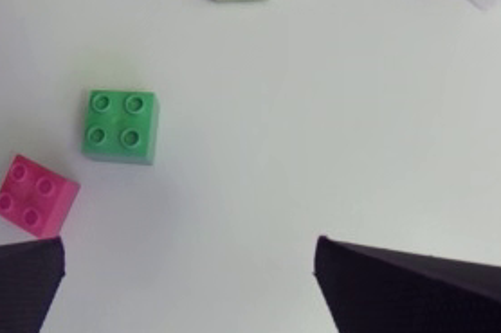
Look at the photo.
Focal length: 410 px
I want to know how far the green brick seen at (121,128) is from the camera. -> 18.7 cm
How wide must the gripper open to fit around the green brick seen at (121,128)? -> 3.4 cm
